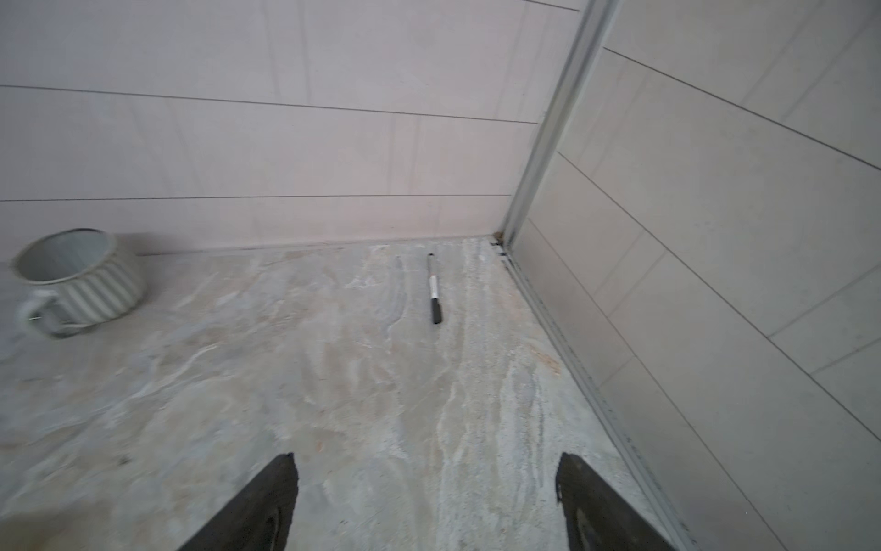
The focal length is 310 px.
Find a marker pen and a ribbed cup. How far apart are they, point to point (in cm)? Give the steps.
Marker pen: pixel (433, 292), depth ≈ 48.7 cm
Ribbed cup: pixel (75, 278), depth ≈ 34.5 cm
Offset across the image ≈ 40.4 cm
Depth offset = 48.7 - 34.5 = 14.2 cm
Straight-line distance = sqrt(offset across the image^2 + depth offset^2) = sqrt(40.4^2 + 14.2^2) = 42.8 cm
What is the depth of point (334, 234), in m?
0.55
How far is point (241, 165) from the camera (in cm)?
43.9
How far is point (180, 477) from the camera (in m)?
0.29
